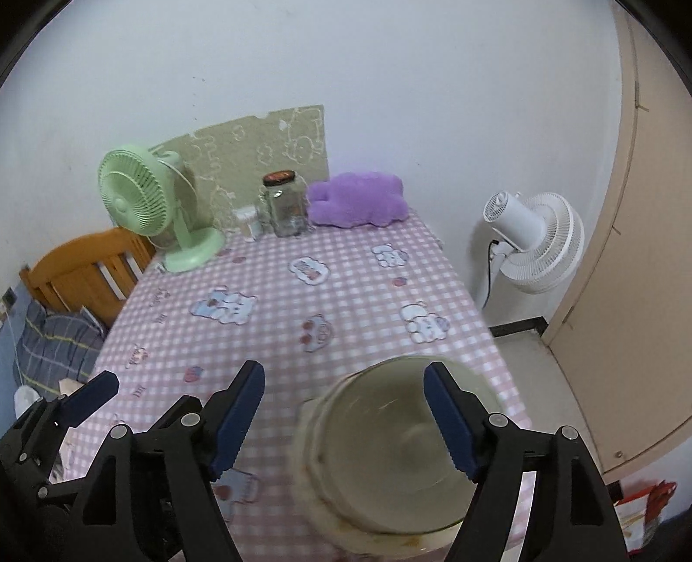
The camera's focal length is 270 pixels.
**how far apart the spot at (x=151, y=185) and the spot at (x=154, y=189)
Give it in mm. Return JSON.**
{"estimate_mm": 10}

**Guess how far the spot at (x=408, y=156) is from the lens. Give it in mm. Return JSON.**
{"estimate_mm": 613}

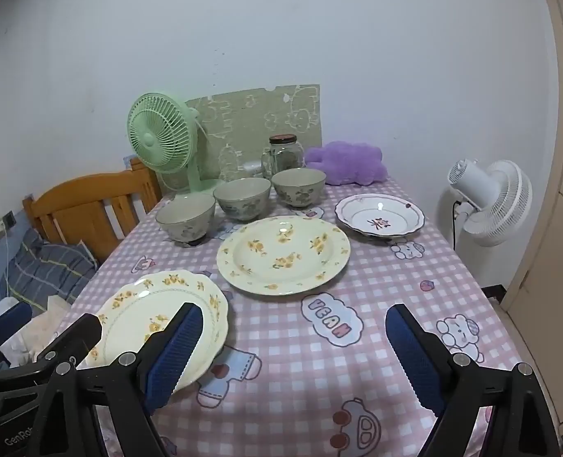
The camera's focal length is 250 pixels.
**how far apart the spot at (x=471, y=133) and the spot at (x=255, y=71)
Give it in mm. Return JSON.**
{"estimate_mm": 735}

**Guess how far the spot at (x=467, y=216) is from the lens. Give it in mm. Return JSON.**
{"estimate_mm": 625}

